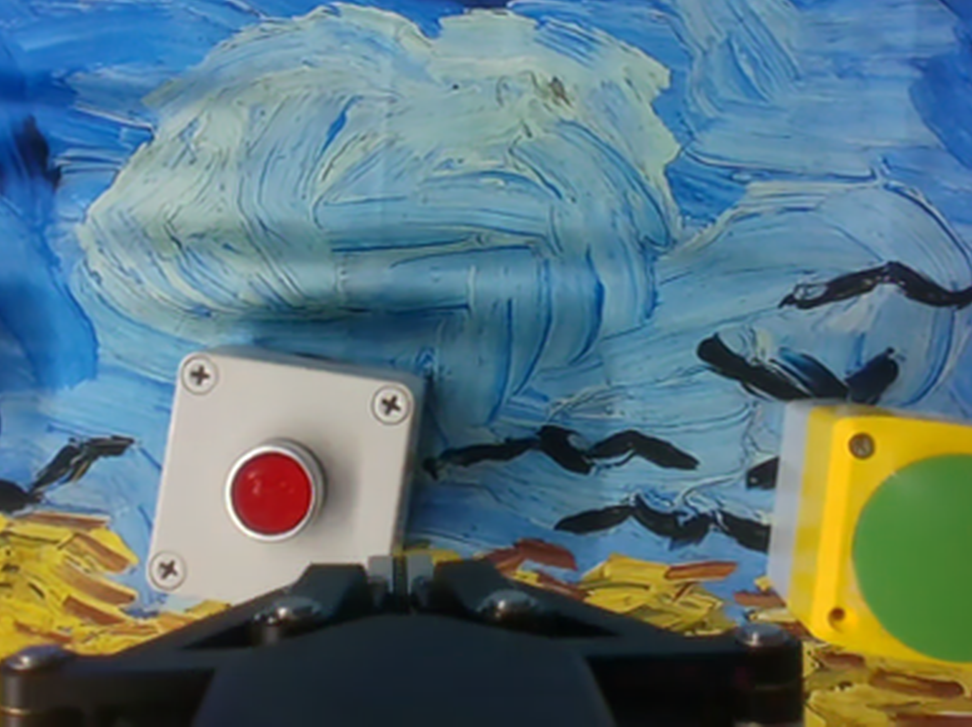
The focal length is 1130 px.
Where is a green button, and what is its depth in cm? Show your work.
Location: (958, 527)
Endpoints: (961, 456), (961, 660)
Size in the image = 660 - 456 = 204 px
True size ~ 5.8 cm
Depth = focal length * true size / size in the image = 1130 * 5.8 / 204 = 32.1 cm
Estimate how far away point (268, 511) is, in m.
0.330
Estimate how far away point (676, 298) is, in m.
0.414
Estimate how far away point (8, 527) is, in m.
0.430
